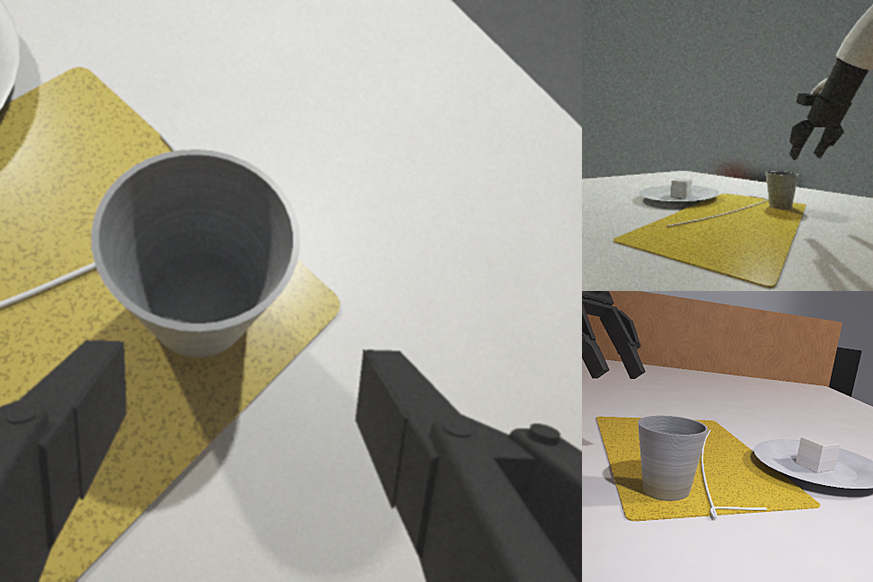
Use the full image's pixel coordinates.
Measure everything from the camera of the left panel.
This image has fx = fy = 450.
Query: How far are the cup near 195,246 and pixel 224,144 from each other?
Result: It's about 10.2 centimetres.
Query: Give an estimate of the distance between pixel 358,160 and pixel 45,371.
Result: Close to 25.5 centimetres.
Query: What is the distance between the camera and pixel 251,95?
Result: 35.2 centimetres, roughly.
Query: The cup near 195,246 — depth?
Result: It's about 26.6 centimetres away.
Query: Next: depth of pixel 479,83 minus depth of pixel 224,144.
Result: Depth difference is 7.1 centimetres.
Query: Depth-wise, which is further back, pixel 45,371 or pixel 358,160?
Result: Pixel 358,160 is further.
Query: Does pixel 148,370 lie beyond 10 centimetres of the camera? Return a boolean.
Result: True
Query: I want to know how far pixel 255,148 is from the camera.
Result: Its depth is about 33.2 centimetres.
